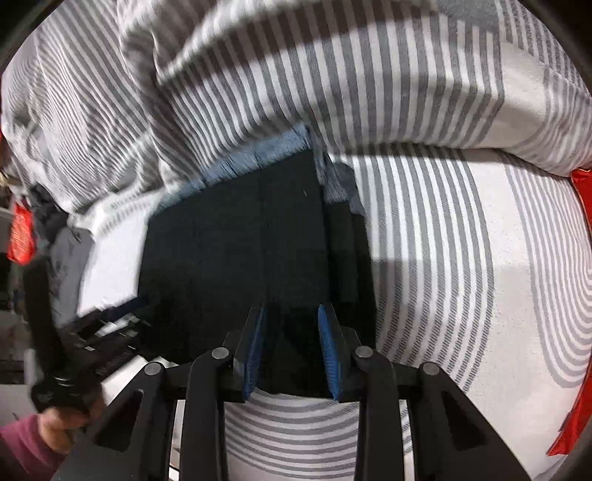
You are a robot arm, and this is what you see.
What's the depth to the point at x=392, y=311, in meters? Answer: 0.175
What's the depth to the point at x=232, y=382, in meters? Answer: 0.067
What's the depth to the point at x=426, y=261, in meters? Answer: 0.174
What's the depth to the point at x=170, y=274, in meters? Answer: 0.205
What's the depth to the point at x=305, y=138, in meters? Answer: 0.151
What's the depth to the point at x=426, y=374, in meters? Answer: 0.062
